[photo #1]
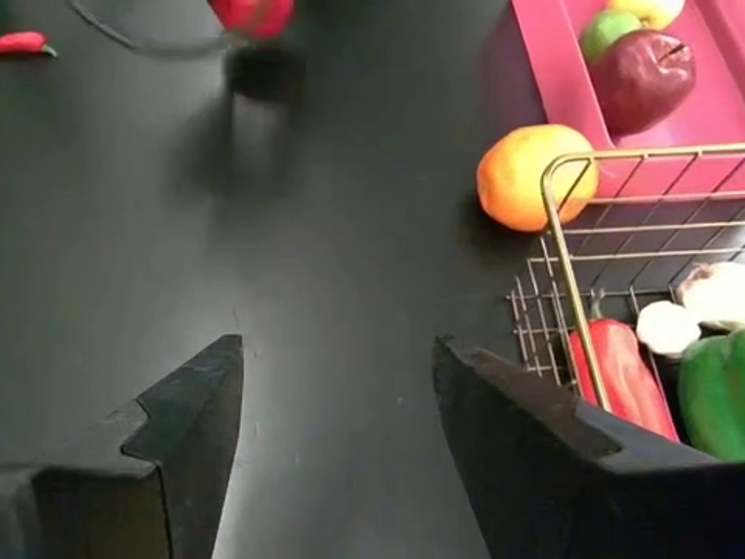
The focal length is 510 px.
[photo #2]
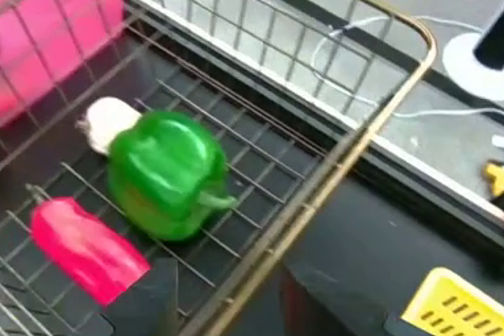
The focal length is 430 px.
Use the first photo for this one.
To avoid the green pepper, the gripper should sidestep left.
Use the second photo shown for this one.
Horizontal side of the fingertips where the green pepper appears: left
